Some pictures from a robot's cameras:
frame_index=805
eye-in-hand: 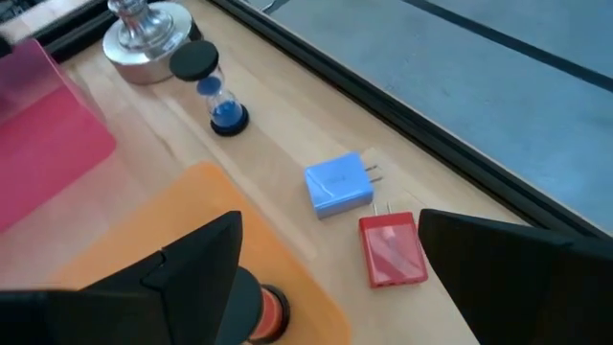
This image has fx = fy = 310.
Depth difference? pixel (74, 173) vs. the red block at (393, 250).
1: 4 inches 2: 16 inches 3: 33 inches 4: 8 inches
1
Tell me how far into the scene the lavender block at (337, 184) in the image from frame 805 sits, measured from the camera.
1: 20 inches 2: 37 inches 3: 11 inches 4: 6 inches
3
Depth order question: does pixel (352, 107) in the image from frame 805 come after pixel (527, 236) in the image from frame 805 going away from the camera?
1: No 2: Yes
2
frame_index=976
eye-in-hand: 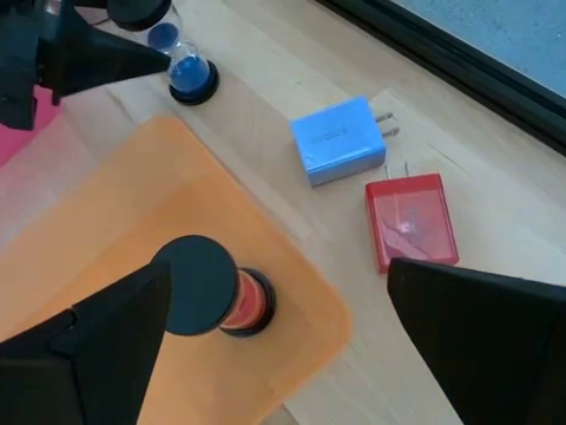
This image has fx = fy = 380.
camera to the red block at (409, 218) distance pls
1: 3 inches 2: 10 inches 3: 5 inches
2
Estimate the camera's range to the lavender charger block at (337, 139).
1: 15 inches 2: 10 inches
2
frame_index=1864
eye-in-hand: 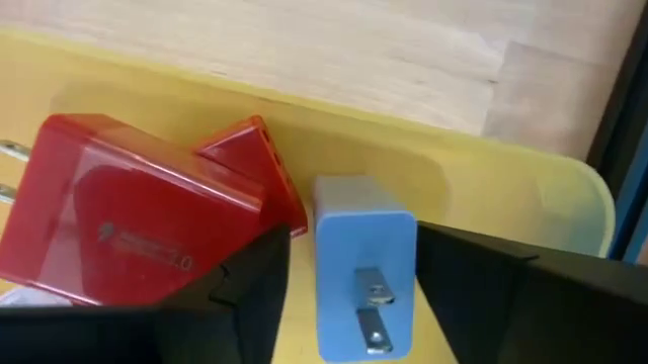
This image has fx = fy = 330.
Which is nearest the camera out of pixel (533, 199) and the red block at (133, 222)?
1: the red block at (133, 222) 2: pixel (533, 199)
1
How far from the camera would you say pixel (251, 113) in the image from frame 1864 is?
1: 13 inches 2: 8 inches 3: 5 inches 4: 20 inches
3
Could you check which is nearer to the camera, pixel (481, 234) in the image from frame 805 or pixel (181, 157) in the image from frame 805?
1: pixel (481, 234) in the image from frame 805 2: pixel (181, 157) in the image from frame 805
1
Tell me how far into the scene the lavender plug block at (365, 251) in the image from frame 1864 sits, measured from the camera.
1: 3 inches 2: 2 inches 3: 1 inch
1
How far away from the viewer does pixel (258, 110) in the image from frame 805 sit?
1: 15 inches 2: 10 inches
1
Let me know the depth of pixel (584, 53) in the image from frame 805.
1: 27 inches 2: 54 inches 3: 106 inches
2
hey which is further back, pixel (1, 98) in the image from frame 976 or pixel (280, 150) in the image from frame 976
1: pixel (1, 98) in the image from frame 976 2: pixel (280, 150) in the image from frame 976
2
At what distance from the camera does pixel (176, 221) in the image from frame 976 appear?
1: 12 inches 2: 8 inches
1
